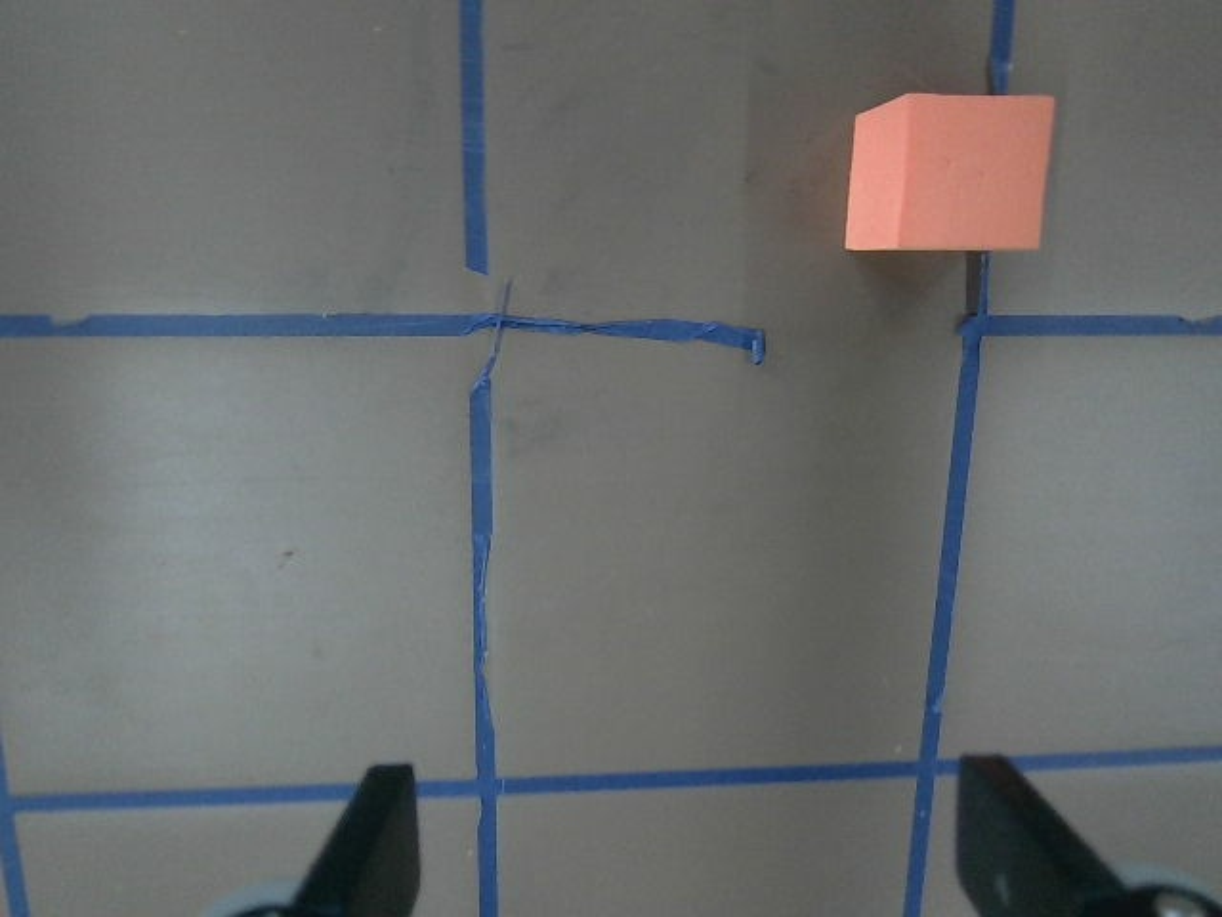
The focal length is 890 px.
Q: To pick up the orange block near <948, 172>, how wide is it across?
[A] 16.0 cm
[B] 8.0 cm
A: [B] 8.0 cm
